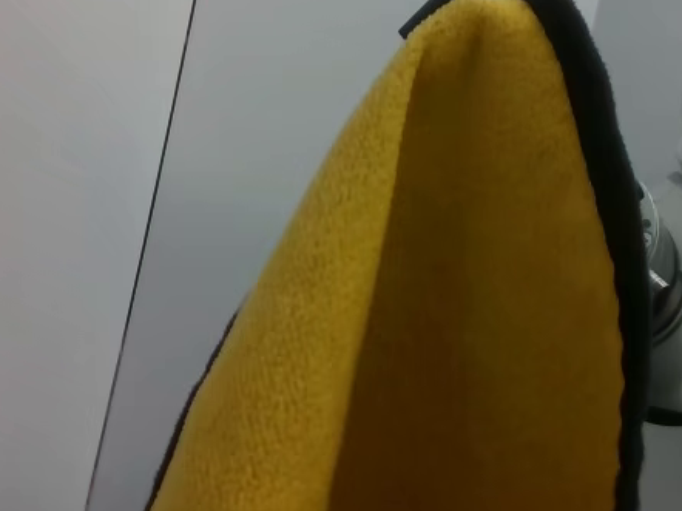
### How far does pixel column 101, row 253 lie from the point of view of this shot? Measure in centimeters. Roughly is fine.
Maybe 82 cm.

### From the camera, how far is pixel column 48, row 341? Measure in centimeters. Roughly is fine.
That's 77 cm.

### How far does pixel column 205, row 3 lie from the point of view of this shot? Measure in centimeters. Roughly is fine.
Looks like 86 cm.

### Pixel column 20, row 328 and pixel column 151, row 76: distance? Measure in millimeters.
Looks like 256 mm.

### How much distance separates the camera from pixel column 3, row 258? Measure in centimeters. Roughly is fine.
The camera is 70 cm from pixel column 3, row 258.

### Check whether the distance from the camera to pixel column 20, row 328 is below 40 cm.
No

